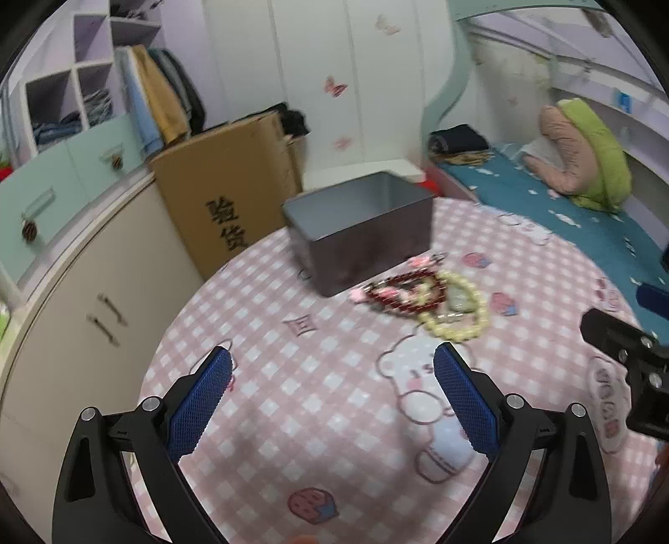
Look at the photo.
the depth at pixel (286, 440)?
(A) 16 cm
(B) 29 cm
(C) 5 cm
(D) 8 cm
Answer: (A) 16 cm
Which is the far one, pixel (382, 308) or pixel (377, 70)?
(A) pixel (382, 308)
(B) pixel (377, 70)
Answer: (B) pixel (377, 70)
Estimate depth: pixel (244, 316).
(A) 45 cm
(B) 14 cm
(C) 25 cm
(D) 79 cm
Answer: (C) 25 cm
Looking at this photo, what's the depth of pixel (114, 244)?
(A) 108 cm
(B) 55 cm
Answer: (B) 55 cm
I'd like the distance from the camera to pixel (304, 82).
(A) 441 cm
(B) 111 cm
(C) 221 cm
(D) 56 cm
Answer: (B) 111 cm
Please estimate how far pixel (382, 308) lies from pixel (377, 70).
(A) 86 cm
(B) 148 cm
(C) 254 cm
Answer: (B) 148 cm
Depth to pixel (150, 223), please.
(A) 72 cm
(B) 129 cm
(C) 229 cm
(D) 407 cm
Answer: (A) 72 cm
